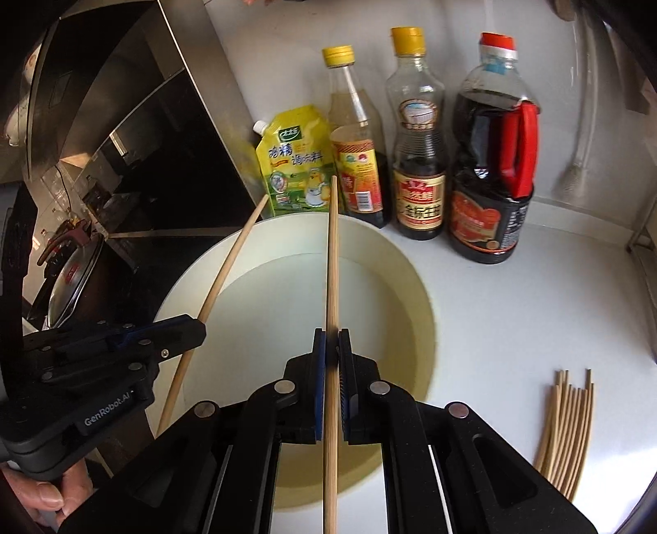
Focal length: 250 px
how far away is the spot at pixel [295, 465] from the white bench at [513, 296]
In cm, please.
28.5

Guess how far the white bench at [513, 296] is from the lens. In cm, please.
23.5

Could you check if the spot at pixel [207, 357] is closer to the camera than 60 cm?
Yes

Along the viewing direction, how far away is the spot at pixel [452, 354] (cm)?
22.2

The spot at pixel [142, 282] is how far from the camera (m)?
0.358

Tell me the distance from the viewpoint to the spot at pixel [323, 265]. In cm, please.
29.5

